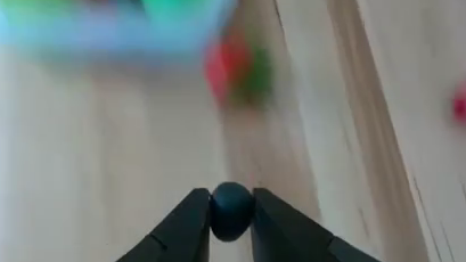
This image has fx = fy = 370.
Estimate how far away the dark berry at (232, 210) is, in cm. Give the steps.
Physical size ≈ 1.5 cm
Edge pixels: (232, 182), (232, 240)
Apparent size = 240 - 182 = 58 px
Depth = focal length · physical size / apparent size = 370 · 1.5 / 58 = 9.6 cm
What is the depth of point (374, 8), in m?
0.206
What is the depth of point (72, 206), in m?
0.204
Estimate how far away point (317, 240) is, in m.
0.072
